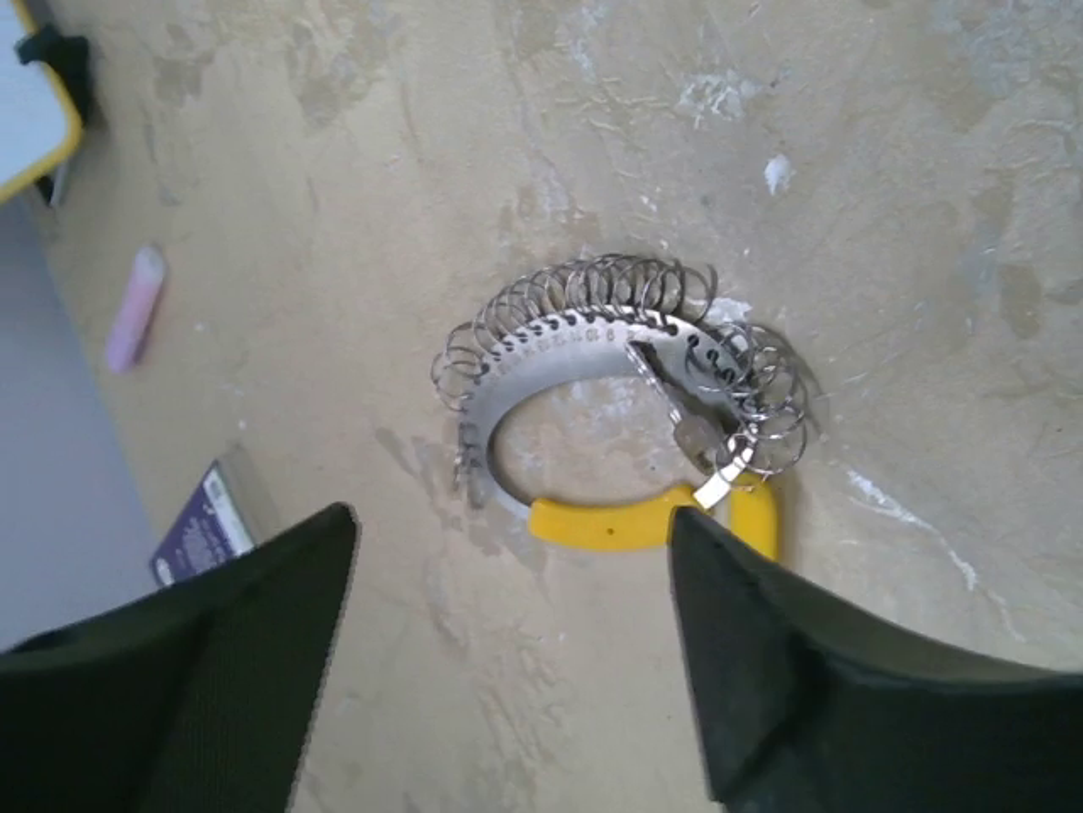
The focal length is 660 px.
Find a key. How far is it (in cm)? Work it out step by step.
Position in the image: (698, 436)
Endpoints: (628, 356), (714, 454)
Size in the image = sqrt((714 - 628)**2 + (454 - 356)**2) = 130 px
Real size ~ 4.6 cm
Distance = focal length * real size / size in the image = 660 * 4.6 / 130 = 23.4 cm
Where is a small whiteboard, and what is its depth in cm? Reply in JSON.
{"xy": [39, 119], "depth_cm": 42.1}
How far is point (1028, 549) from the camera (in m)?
0.176
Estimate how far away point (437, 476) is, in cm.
31.9
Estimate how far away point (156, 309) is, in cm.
46.4
